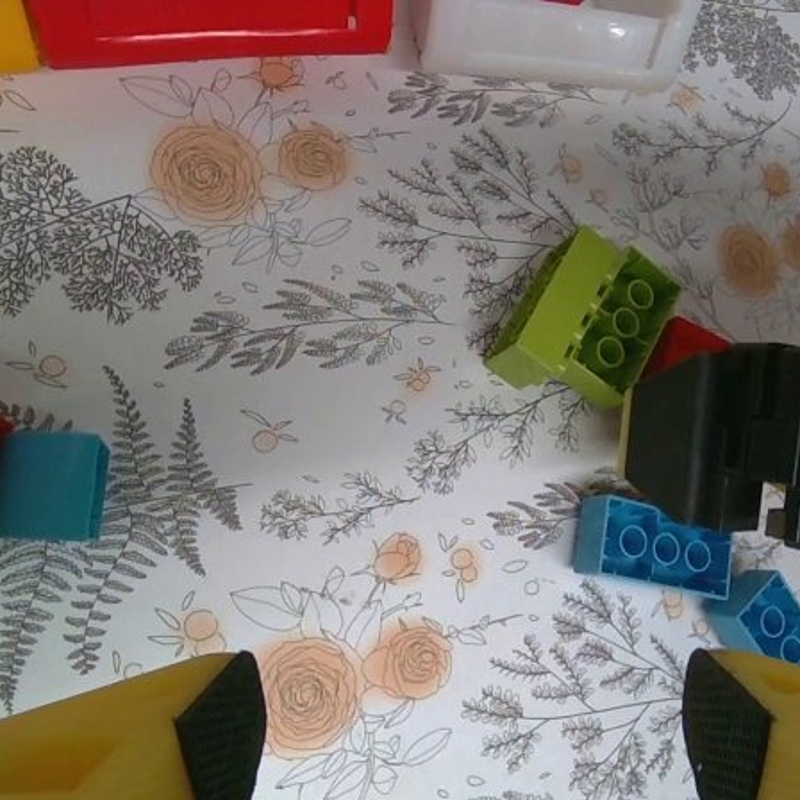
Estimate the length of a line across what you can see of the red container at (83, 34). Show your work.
True size ≈ 11.8 cm
Edge pixels: (38, 33), (390, 33)
Apparent size = 390 - 38 = 352 px
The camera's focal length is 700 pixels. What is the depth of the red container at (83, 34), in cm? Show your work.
Depth = focal length × true size / apparent size = 700 × 11.8 / 352 = 23.5 cm
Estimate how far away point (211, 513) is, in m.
0.242
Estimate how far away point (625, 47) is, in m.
0.296
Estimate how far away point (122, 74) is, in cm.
25.5
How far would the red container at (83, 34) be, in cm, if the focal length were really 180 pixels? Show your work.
Depth = focal length × true size / apparent size = 180 × 11.8 / 352 = 6.0 cm
